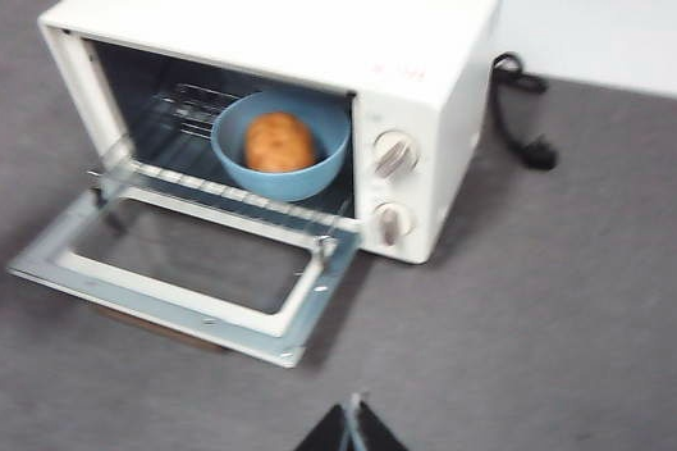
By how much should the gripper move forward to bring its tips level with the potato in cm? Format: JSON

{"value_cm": 39.1}

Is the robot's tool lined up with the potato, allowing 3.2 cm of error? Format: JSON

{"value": false}

